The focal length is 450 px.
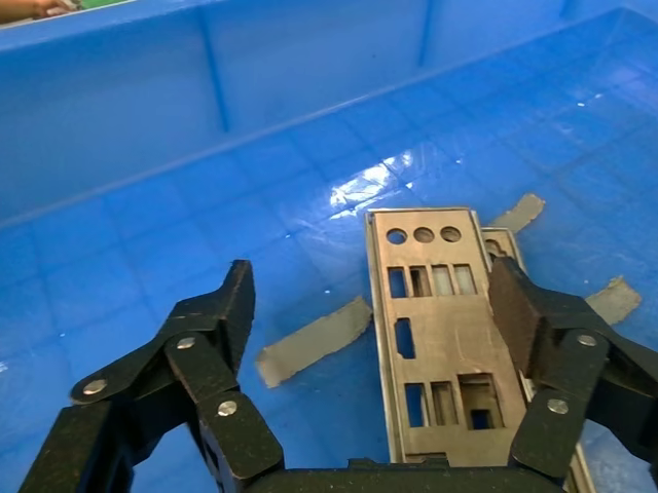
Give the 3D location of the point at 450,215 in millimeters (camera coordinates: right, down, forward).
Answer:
(52, -13, 189)

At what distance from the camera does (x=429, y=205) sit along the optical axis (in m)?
0.21

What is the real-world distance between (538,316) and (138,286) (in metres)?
0.15

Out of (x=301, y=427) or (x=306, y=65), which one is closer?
(x=301, y=427)

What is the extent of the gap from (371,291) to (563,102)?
173 mm

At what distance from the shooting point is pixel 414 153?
229 millimetres

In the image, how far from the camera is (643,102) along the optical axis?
0.830ft

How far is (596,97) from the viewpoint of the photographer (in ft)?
0.84

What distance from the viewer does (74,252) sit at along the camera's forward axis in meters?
0.19

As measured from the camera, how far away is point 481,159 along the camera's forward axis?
22.6 cm

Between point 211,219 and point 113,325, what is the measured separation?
60mm

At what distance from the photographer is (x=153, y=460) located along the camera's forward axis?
5.63 inches

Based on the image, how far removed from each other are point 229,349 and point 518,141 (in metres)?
0.19

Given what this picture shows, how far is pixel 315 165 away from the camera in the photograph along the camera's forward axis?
0.735 feet

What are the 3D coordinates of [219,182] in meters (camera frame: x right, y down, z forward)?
(-0.053, -0.031, 0.218)

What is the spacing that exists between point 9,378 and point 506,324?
17.2cm

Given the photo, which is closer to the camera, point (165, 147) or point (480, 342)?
point (480, 342)

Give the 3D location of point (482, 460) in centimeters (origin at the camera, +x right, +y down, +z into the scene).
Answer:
(4.7, 6.5, 13.3)

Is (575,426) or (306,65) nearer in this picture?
(575,426)

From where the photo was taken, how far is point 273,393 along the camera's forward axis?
0.15 meters

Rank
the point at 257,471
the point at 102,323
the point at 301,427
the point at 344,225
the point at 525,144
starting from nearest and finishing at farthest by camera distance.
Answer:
1. the point at 257,471
2. the point at 301,427
3. the point at 102,323
4. the point at 344,225
5. the point at 525,144

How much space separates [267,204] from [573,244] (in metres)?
0.14

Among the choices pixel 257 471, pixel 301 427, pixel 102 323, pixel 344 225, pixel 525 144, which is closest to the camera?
pixel 257 471
